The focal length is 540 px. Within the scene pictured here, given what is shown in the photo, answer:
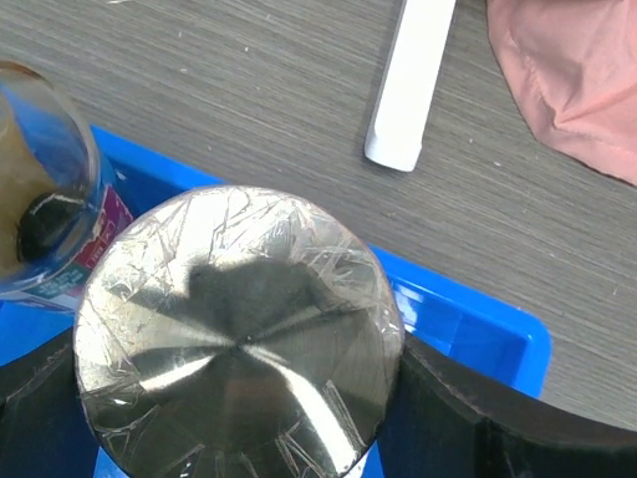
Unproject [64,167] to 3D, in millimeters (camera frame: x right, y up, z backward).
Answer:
(-69, 20, -139)

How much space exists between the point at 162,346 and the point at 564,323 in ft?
0.97

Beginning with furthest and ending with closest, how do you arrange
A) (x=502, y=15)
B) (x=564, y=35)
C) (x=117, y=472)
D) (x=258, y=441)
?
(x=502, y=15), (x=564, y=35), (x=117, y=472), (x=258, y=441)

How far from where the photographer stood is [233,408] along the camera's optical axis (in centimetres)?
10.5

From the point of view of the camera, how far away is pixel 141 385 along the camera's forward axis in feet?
0.34

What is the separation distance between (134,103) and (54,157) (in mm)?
201

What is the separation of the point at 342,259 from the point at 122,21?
29.1 centimetres

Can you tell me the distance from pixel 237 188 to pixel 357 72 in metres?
0.26

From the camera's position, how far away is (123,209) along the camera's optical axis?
0.18 m

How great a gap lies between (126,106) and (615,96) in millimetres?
304

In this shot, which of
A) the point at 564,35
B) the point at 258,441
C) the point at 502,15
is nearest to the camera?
the point at 258,441

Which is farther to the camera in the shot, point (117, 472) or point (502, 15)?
point (502, 15)

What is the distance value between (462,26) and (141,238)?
325mm

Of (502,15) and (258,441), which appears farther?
(502,15)

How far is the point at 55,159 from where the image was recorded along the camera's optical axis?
137 millimetres

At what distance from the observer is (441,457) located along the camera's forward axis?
0.09 m

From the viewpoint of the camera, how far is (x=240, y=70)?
0.34m

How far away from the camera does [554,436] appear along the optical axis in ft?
0.23

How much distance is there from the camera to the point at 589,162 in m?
0.36

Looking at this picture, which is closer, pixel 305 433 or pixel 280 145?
pixel 305 433

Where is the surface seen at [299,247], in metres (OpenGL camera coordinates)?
(-0.004, -0.002, -0.113)

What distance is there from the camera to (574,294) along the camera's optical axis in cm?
34.5

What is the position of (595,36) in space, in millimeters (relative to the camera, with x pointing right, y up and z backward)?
(148, 109, -316)
